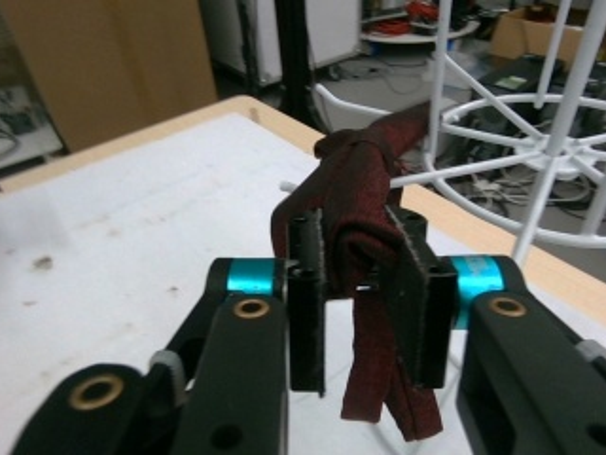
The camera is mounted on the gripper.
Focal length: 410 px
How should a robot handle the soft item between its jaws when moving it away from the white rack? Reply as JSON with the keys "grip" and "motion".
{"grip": "keep the jaws closed firmly on the fabric so it does not slip", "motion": "move slowly and make sure the cloth is clear of the rack's prongs before pulling it away"}

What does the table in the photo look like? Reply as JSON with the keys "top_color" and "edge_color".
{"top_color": "white", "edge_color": "light wood"}

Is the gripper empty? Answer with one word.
No

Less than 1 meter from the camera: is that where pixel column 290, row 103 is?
No.

